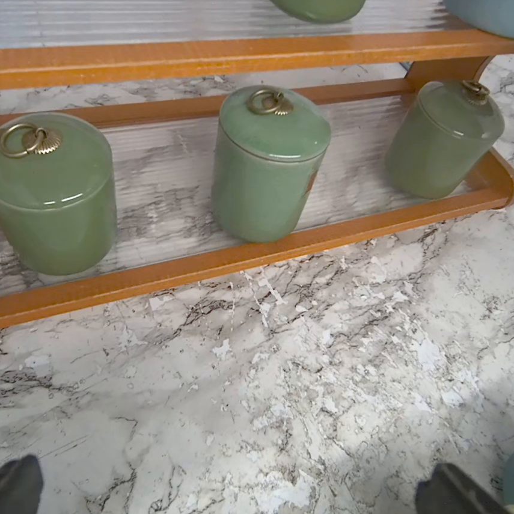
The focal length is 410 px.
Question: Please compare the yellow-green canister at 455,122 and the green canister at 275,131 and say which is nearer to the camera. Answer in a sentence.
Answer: For the yellow-green canister at 455,122 versus the green canister at 275,131, closer to the camera is the green canister.

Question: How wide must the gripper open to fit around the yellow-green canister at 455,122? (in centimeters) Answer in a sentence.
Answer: To grasp the yellow-green canister at 455,122, the gripper must open about 7 centimetres.

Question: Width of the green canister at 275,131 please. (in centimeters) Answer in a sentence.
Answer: The green canister at 275,131 measures 7 centimetres across.

